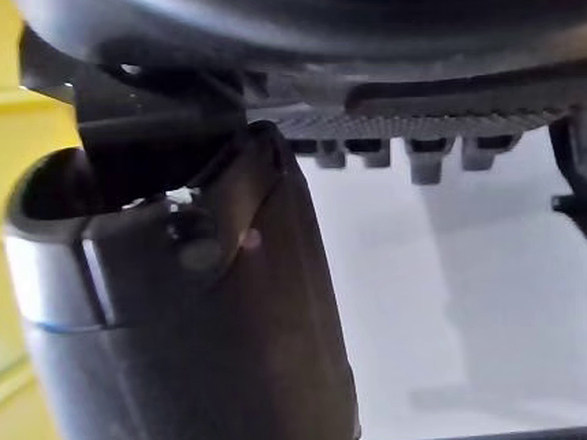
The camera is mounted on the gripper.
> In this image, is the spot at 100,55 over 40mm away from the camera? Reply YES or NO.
YES
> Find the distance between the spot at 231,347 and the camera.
62mm
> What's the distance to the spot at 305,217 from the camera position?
77mm
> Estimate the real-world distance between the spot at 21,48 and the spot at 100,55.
16mm
